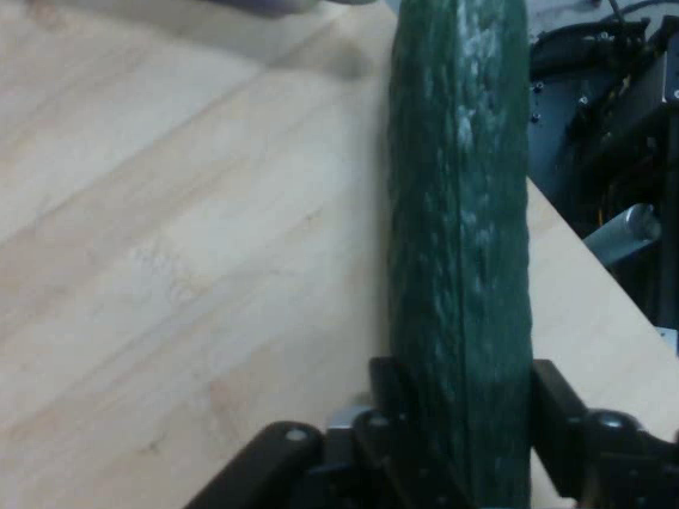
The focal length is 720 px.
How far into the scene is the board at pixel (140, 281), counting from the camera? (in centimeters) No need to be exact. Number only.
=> 22
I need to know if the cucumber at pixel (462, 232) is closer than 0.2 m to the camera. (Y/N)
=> Y.
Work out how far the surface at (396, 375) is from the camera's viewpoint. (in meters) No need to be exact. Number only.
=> 0.16
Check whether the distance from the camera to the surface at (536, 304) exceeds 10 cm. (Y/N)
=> Y.
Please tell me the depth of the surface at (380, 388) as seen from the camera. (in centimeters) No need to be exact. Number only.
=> 16
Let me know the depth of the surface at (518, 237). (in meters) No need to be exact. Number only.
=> 0.17
